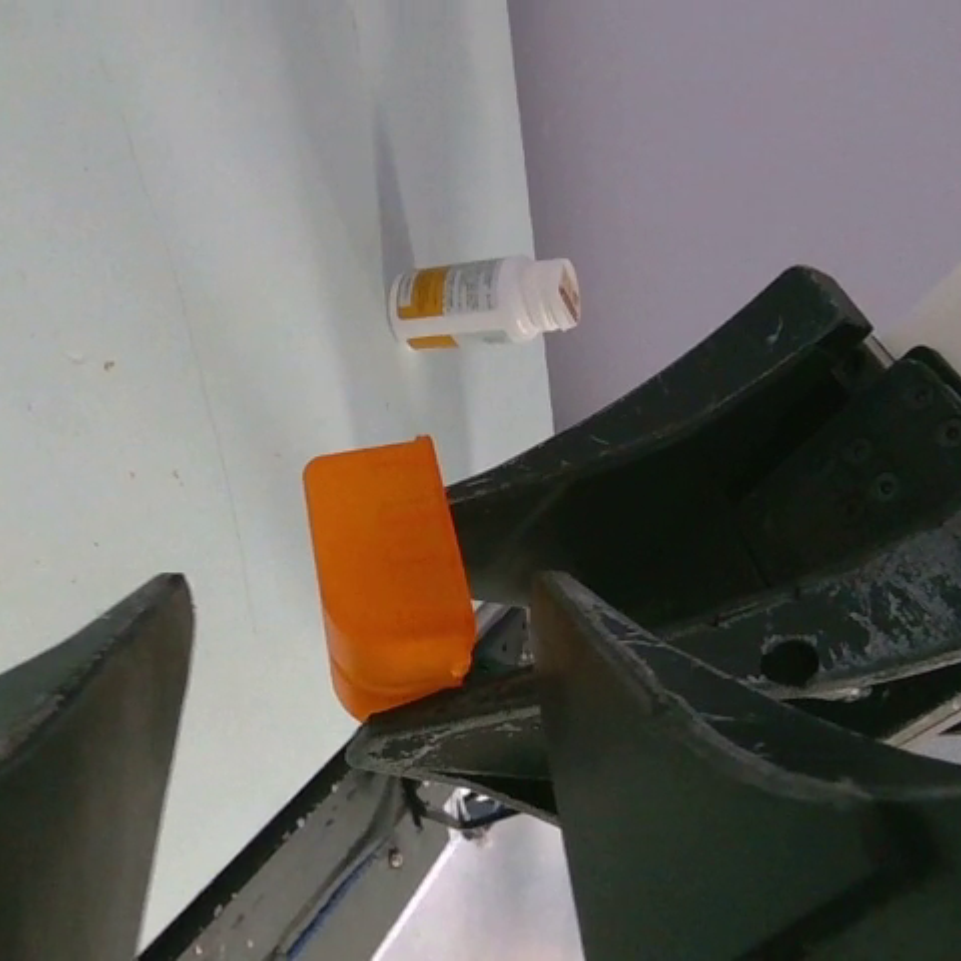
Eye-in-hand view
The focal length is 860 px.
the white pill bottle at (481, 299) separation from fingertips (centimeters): 37.2
